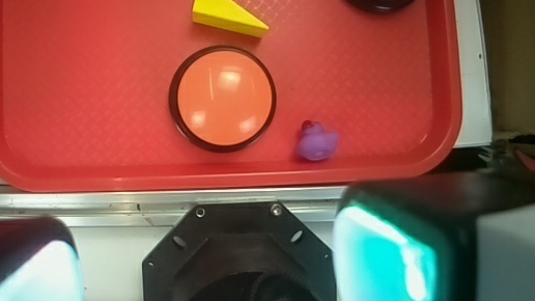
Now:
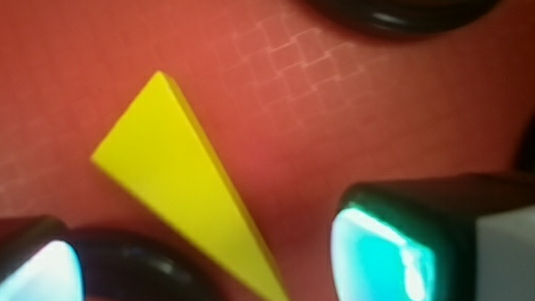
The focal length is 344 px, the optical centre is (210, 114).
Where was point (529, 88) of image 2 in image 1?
out of view
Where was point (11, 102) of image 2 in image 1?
[149, 29]
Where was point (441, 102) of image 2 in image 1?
out of view
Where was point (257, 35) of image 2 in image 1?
out of view
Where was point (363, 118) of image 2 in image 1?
out of view
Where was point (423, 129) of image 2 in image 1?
out of view
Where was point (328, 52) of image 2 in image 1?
out of view
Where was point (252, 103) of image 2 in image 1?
out of view
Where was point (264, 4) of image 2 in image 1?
out of view
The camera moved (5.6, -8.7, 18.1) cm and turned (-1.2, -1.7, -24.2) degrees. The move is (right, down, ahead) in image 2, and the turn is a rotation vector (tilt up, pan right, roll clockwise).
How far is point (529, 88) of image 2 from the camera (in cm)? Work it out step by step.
Same point in image 1: out of view, so can't triangulate
Depth by eye ≈ 10.7 cm
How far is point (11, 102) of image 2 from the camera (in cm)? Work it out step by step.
Same point in image 1: (149, 29)
Lens distortion: small
Without the rotation = (149, 29) rotated by (1.2, 1.7, 24.2) degrees = (201, 6)
Parallax in x = 201 − 11 = 190 px
Pixels from centre = 201 − 210 = -9 px
Depth = (focal length × move right − pixels from centre × move ahead) ÷ parallax = (344 × 5.6 − (-9) × 18.1) ÷ 190 = (1926.4 − (-162.9)) ÷ 190 = 2089.3 ÷ 190 = 11.0 cm
